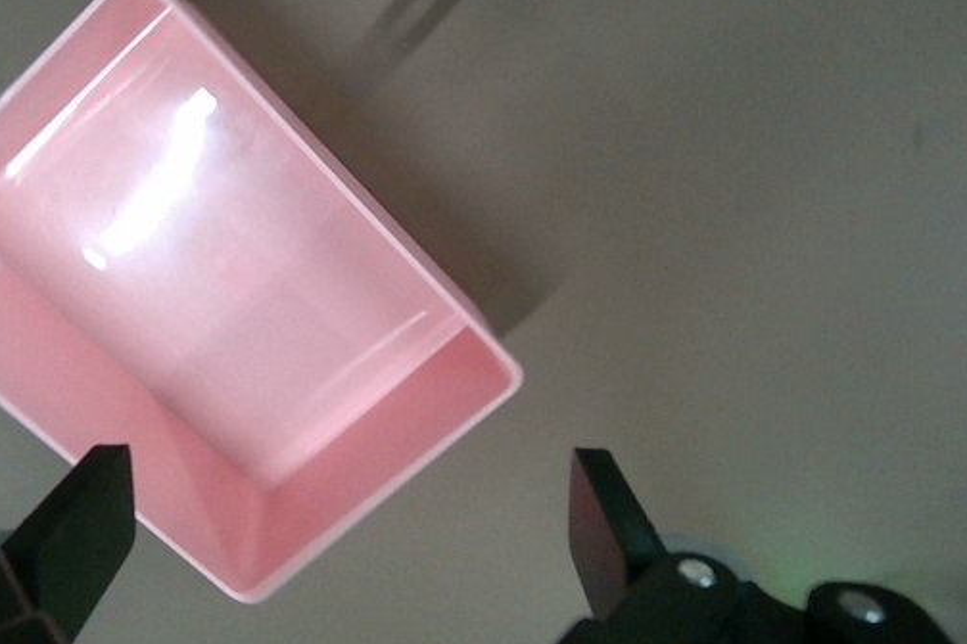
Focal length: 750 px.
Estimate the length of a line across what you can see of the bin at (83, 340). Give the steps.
True span ≈ 24.6 cm
Opposite edges: (54, 445), (337, 163)
Apparent span = √((337 - 54)² + (445 - 163)²) = 400 px
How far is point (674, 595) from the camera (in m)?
0.10
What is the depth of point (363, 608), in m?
0.60
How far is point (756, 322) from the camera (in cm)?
55.6
